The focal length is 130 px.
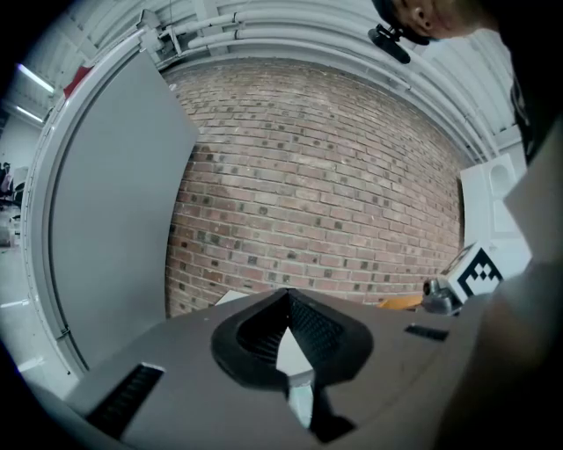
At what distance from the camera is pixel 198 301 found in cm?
55.5

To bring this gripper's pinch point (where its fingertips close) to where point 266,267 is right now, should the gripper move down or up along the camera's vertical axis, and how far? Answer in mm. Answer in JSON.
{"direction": "down", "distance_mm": 141}

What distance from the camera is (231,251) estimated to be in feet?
1.893

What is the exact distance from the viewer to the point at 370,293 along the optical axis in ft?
1.934

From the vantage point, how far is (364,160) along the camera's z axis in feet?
2.055

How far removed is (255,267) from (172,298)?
52.7 centimetres

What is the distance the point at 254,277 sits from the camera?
0.575 metres

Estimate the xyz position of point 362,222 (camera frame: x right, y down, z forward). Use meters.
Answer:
(0.394, -0.010, 0.607)

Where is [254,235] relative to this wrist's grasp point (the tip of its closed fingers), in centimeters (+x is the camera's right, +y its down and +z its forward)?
(-13.9, -0.7, 47.5)

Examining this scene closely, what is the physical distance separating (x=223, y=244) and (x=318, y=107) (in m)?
0.944

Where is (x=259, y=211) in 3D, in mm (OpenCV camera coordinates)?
(-112, -61, 592)

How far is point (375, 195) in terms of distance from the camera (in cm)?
61.7

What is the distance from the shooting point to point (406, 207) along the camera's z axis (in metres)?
0.623

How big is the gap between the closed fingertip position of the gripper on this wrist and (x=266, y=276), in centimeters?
50.9

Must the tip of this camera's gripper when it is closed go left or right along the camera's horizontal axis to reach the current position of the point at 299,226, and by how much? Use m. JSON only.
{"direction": "right", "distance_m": 0.062}

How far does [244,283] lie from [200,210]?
0.409m

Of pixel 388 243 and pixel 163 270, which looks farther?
pixel 388 243

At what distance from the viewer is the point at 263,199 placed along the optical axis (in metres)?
0.595

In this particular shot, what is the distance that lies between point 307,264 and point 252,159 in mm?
571

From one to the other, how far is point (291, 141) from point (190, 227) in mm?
670

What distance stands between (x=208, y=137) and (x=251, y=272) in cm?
75.8

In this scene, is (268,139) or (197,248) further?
(268,139)

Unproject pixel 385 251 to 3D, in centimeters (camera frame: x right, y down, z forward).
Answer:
(54.6, 14.6, 60.4)

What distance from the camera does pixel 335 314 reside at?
61 millimetres
